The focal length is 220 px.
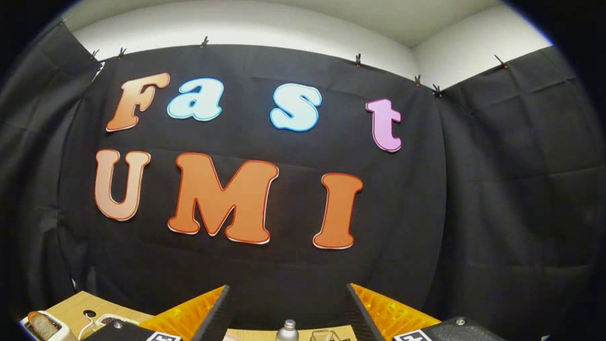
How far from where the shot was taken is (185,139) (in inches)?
27.99

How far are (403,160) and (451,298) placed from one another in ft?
2.28

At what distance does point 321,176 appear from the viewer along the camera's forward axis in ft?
2.50

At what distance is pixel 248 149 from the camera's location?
74.2 cm

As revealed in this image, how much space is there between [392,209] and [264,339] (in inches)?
28.03

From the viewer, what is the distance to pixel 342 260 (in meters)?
0.70

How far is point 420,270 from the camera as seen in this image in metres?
0.74

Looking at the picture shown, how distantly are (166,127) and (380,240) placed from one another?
3.090ft

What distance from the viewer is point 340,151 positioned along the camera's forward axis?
0.81m

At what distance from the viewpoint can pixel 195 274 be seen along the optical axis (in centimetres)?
59.8

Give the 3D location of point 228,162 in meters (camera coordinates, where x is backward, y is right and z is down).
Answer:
(-0.710, -0.248, -0.037)

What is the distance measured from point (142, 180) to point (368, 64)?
1286 millimetres

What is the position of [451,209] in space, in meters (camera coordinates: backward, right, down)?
(-0.788, 0.648, 0.166)

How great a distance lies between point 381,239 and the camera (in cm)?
75.1

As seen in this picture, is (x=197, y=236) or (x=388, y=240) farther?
(x=388, y=240)

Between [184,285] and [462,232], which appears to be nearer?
[184,285]

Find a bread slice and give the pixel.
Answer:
(43,325)

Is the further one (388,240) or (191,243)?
(388,240)
